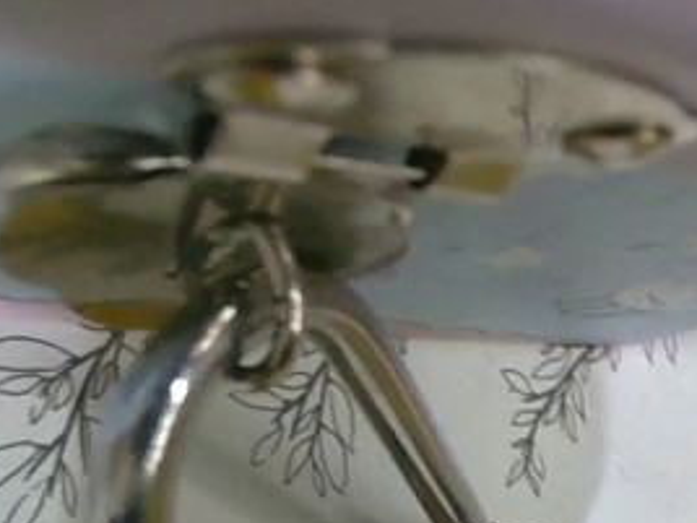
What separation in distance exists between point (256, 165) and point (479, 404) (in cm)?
7.4

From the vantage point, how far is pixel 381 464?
0.108m

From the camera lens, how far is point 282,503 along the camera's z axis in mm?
102

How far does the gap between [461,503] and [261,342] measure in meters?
0.035

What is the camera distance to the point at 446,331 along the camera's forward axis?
11.6cm

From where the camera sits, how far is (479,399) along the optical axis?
117 mm

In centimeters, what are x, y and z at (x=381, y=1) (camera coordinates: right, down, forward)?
(0.1, -0.9, 3.6)

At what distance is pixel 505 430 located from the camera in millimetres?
118

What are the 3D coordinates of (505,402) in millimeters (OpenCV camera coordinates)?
(19, 17, 119)

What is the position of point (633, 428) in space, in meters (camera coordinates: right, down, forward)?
(0.037, 0.022, 0.129)

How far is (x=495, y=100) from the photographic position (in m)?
0.043

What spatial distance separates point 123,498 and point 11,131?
0.018 meters

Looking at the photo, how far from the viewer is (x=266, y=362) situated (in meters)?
0.056

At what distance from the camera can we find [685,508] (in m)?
0.131

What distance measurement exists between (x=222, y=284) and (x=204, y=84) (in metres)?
0.014

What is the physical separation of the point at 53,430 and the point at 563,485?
0.060 metres

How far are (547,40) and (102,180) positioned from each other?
0.023 m

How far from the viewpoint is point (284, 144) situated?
0.047 m
